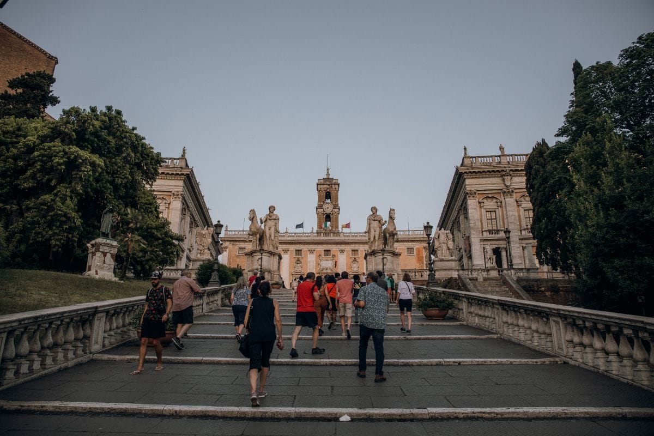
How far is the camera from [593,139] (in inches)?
717

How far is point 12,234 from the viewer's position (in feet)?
63.2

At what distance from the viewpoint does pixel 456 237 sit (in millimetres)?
53375

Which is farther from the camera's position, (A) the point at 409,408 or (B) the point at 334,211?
(B) the point at 334,211

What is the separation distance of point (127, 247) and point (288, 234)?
4103 centimetres

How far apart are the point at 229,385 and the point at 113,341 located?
4.02 meters

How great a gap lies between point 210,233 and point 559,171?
81.8 feet

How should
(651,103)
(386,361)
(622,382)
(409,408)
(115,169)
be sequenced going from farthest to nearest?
(115,169) > (651,103) > (386,361) > (622,382) > (409,408)

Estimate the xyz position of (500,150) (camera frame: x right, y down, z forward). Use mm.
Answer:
(21493, -8402, 42719)

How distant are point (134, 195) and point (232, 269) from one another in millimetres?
8658

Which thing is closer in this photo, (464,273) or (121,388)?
(121,388)

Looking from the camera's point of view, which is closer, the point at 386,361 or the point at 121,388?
the point at 121,388

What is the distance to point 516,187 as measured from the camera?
1574 inches

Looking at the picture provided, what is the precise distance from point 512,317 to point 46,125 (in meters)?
26.7

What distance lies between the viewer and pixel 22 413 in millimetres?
4145

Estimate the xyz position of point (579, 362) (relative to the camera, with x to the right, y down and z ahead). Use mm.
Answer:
(4515, 2592, 6180)

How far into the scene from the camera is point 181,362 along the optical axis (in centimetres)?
674

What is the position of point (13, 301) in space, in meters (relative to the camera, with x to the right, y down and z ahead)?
(-9.38, 2.50, 10.31)

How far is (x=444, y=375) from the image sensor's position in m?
5.91

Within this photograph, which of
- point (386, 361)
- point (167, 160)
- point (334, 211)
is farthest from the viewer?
point (334, 211)

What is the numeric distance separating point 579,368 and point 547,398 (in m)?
2.05

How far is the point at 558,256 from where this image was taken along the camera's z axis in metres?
24.2

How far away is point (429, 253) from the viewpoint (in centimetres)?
2159
